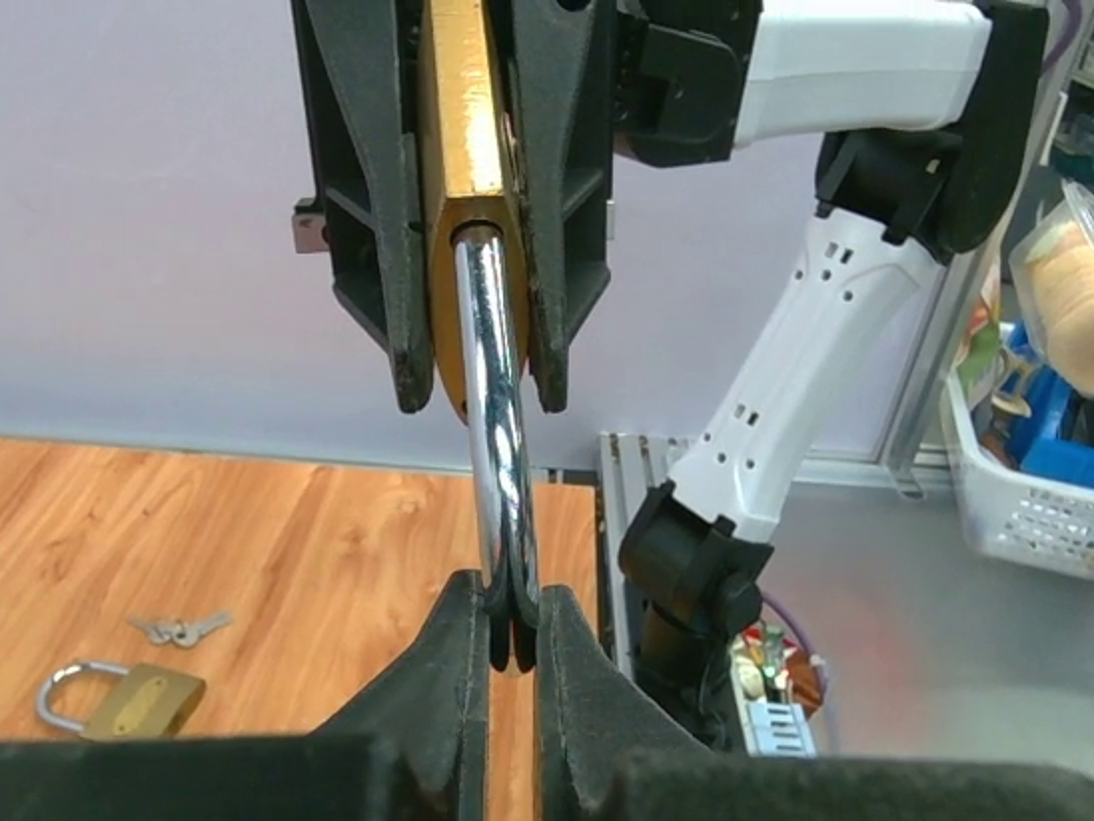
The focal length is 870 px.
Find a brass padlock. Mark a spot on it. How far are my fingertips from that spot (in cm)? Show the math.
Where the fingertips would meet: at (514, 596), depth ≈ 14.9 cm
Brass padlock: at (146, 708), depth ≈ 54.9 cm
Forward = object depth - fingertip depth = 54.9 - 14.9 = 40.0 cm
Right of the fingertips ≈ -23.7 cm
Down from the fingertips ≈ 12.2 cm
Total distance = sqrt(forward^2 + right^2 + down^2) = sqrt(40.0^2 + (-23.7)^2 + 12.2^2) = 48.1 cm
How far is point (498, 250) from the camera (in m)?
0.132
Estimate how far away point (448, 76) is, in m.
0.137
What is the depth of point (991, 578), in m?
0.735
